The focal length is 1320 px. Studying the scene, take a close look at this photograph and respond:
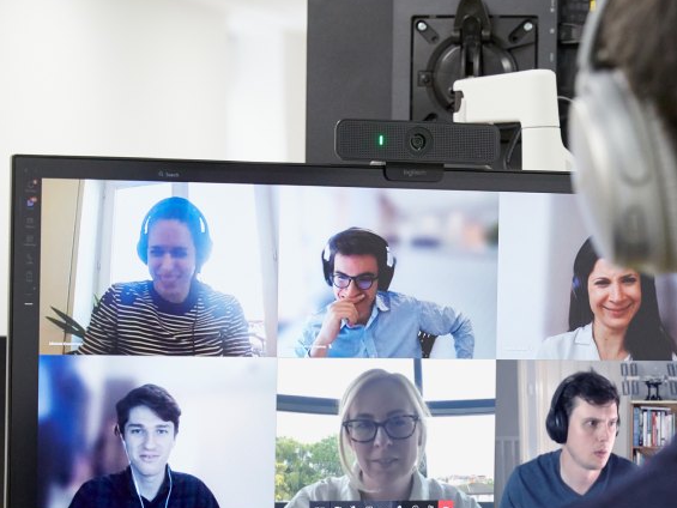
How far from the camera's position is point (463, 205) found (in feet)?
3.57

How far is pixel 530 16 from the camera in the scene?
1.74 meters

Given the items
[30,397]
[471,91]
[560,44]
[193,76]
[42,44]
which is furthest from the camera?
[193,76]

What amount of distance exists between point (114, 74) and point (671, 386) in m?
4.87

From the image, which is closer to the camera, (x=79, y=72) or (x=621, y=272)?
(x=621, y=272)

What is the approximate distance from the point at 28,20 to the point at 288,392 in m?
4.27

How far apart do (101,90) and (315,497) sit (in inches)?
186

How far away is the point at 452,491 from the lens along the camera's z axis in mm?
1066

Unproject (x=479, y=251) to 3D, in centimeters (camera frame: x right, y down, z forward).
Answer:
(12, 0, 108)

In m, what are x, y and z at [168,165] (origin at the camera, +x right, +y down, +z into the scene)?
(-0.13, -0.07, 1.05)

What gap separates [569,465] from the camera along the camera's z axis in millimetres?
1070

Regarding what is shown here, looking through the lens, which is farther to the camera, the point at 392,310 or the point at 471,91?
the point at 471,91

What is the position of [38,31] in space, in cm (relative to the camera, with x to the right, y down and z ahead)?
(-112, -83, 512)

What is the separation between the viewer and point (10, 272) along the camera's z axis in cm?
105

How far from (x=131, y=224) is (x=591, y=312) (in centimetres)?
38

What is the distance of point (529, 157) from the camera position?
1340 millimetres

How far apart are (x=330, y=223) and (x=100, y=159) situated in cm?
19

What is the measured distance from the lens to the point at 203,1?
6454 mm

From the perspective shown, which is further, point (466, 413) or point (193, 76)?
point (193, 76)

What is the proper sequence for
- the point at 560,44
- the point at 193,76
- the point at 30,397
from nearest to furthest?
1. the point at 30,397
2. the point at 560,44
3. the point at 193,76

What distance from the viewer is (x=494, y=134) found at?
1112 mm

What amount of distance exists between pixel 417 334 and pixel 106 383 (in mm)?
248

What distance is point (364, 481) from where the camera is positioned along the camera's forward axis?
1.05 metres
